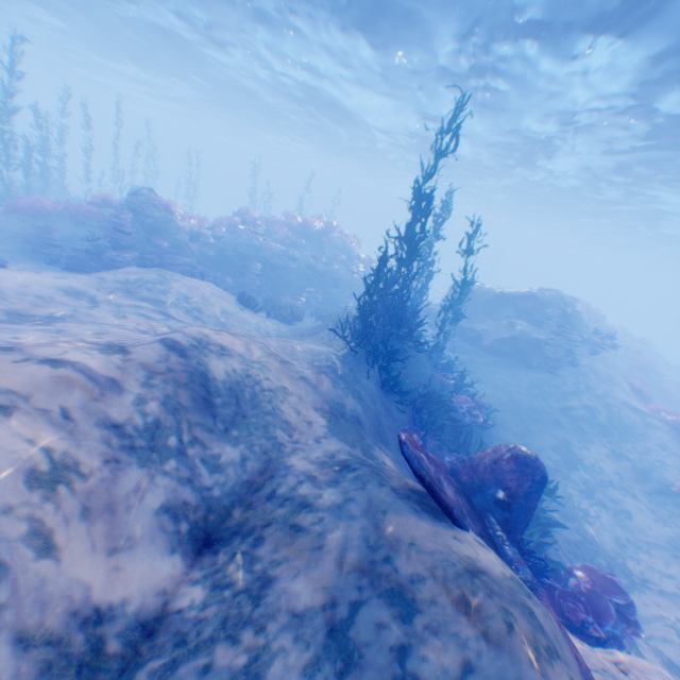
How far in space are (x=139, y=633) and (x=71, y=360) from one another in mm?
2788

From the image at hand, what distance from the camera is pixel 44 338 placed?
650 cm

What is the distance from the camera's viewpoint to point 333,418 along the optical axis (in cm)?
632

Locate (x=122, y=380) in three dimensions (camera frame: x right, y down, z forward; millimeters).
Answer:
(-2631, 495, 4117)

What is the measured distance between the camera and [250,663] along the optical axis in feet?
8.80

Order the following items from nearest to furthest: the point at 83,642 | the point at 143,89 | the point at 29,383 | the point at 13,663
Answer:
the point at 13,663
the point at 83,642
the point at 29,383
the point at 143,89

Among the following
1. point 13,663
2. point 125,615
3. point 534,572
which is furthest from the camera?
point 534,572

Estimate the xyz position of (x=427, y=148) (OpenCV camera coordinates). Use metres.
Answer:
(7.66, -16.75, 29.70)

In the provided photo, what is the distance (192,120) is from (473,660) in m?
69.4

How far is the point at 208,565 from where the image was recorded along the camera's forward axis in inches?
135

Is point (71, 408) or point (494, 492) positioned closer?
point (71, 408)

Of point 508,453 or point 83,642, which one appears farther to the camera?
point 508,453

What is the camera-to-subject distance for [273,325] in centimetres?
1366

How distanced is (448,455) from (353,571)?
631 centimetres

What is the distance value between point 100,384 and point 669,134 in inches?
927

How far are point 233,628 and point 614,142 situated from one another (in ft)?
82.8

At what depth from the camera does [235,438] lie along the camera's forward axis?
4590 millimetres

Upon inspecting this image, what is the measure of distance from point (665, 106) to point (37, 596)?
2204 cm

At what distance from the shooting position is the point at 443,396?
10094mm

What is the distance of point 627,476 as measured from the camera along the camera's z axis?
12.4 metres

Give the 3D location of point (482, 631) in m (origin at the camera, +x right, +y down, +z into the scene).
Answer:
(1.19, 2.43, 2.83)

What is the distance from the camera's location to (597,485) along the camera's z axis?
11844 millimetres

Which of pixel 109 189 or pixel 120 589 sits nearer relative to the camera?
pixel 120 589
